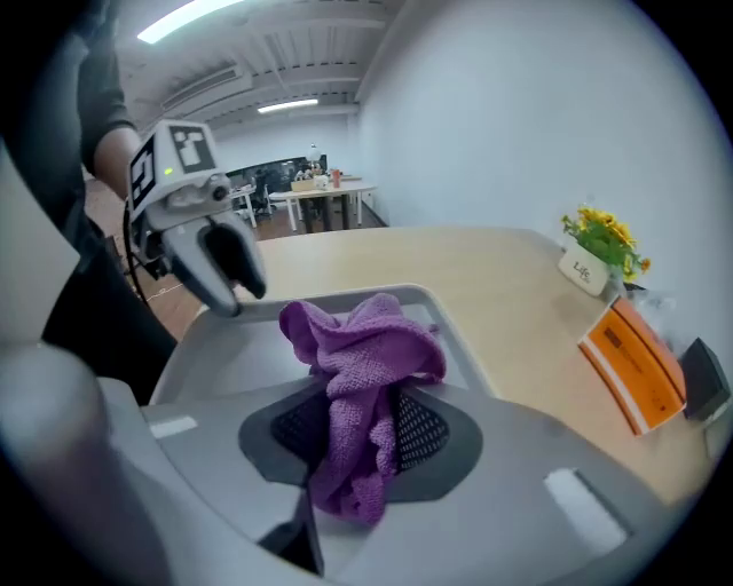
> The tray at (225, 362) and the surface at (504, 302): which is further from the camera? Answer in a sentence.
I'd go with the surface at (504, 302).
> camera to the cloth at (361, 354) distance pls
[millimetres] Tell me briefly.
About 84 mm.
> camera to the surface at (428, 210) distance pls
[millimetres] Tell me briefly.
Maybe 1306 mm.
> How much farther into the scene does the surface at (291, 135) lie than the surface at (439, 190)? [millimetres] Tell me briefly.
About 2146 mm.
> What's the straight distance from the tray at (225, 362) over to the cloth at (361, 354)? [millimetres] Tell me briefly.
140 mm
